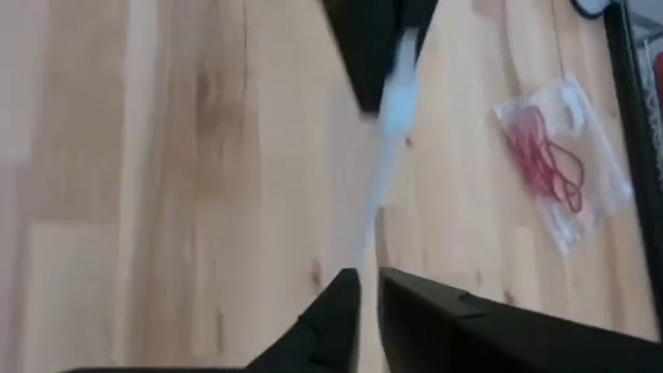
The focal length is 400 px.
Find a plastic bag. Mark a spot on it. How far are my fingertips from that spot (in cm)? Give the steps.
Where the fingertips would meet: pixel (367, 283), depth ≈ 10.9 cm
Plastic bag: pixel (577, 182), depth ≈ 42.2 cm
Ahead = object depth − fingertip depth = 42.2 − 10.9 = 31.3 cm
Right of the fingertips ≈ 25.4 cm
Down from the fingertips ≈ -5.4 cm
Total distance = √(ahead² + right² + down²) = √(31.3² + 25.4² + (-5.4)²) = 40.7 cm
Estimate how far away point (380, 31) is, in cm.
11.6
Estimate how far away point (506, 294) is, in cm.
35.9
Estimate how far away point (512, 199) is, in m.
0.381
